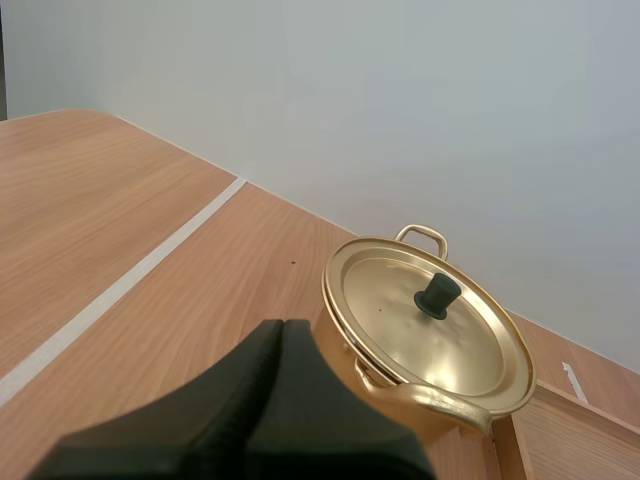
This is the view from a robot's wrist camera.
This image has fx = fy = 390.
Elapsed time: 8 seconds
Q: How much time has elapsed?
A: 8 seconds have elapsed.
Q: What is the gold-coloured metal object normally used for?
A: Cooking food
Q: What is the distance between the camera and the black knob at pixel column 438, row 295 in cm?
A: 27.3
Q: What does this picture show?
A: A gold-coloured lidded pot with a black knob sits on a wood-grain surface beside a pale wall, with a dark gripper in the foreground.
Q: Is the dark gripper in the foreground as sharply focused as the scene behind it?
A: No, the gripper looks blurrier than the scene behind it.
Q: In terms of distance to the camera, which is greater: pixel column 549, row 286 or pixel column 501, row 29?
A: pixel column 549, row 286
